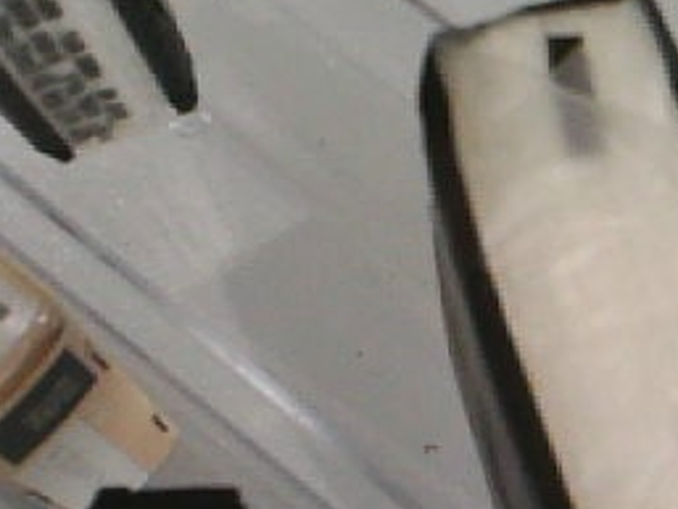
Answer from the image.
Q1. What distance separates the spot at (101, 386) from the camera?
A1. 0.198 metres

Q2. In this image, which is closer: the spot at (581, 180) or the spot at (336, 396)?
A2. The spot at (581, 180)

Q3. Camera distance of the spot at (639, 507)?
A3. 0.105 metres

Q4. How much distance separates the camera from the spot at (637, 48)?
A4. 0.117 metres

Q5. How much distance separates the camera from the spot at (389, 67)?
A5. 0.284 metres

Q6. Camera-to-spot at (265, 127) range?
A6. 0.280 metres

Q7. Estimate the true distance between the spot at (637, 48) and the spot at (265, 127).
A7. 0.169 metres

